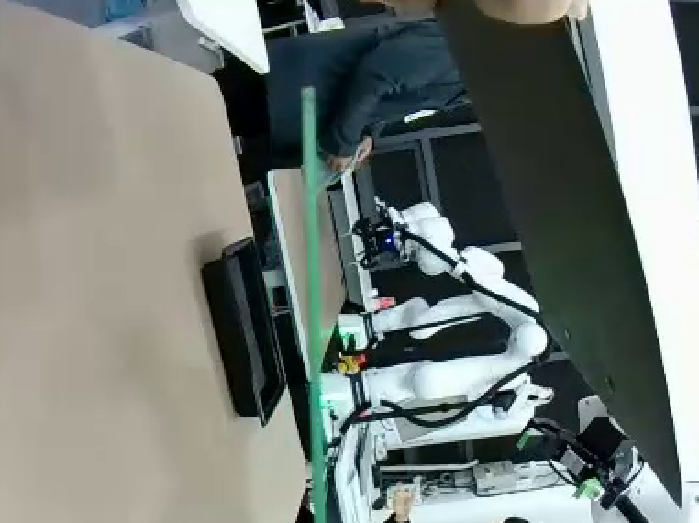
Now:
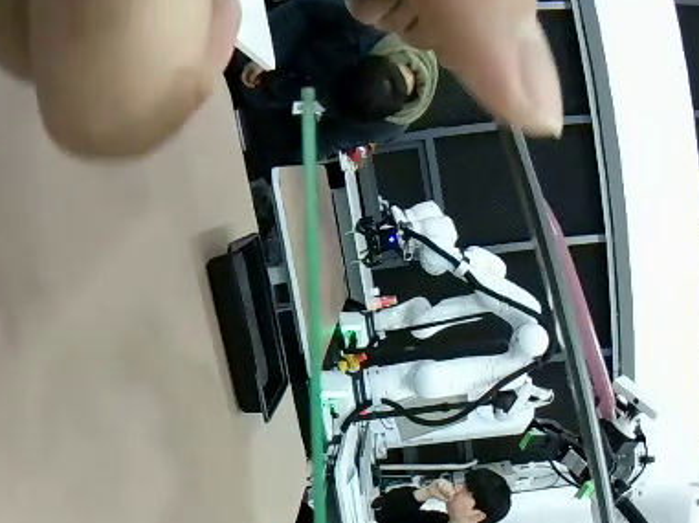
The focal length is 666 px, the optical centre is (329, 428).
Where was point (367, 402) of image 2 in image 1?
[366, 404]
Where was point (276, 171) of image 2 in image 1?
[272, 174]
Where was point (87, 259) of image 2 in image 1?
[80, 266]
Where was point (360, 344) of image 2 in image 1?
[359, 345]
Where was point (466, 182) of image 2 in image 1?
[465, 183]
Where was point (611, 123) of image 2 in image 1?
[607, 121]
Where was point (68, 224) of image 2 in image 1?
[61, 231]
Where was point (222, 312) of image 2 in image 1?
[218, 317]
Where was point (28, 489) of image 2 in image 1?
[23, 496]
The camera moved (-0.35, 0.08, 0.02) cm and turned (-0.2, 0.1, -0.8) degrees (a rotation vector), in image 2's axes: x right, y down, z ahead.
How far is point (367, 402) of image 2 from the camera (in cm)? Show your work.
In image 1: (366, 404)
Lens distortion: small
Without the rotation = (366, 404) rotated by (0.2, -0.1, 0.8) degrees = (365, 402)
Parallax in x = 365 - 367 = -2 px, too small to triangulate
Estimated depth ~ 200.9 cm
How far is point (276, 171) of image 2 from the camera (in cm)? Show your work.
In image 1: (272, 174)
Lens distortion: too large to triangulate
Estimated depth ~ 167.1 cm
